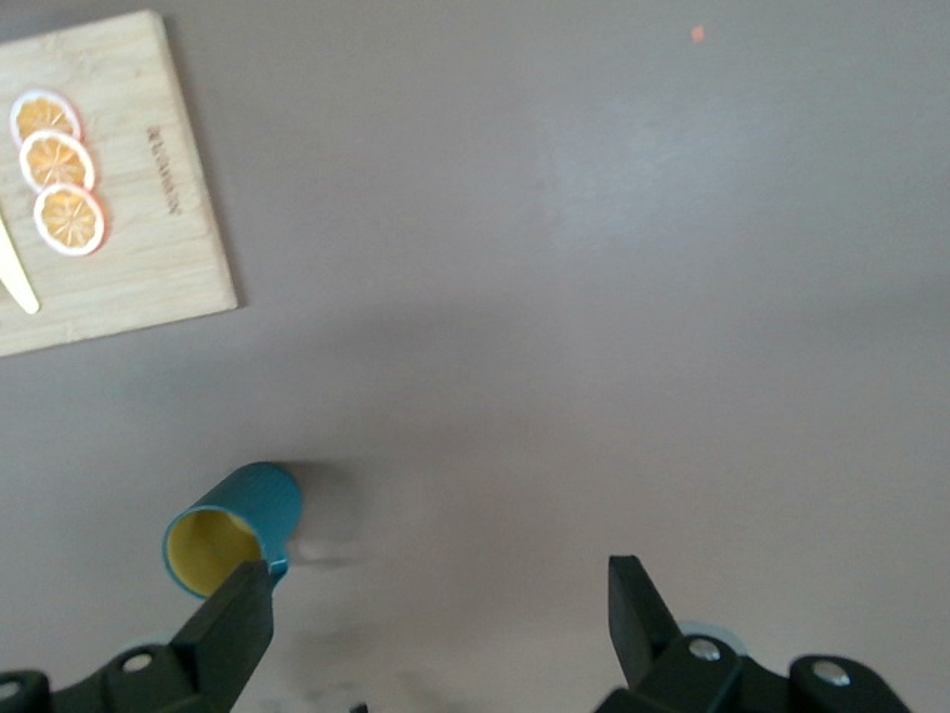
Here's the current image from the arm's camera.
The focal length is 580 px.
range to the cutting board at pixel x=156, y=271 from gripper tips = 17.2 inches
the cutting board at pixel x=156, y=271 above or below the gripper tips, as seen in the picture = above
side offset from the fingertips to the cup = left: 6.4 inches
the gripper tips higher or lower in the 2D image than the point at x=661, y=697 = higher
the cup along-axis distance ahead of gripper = 10.2 inches
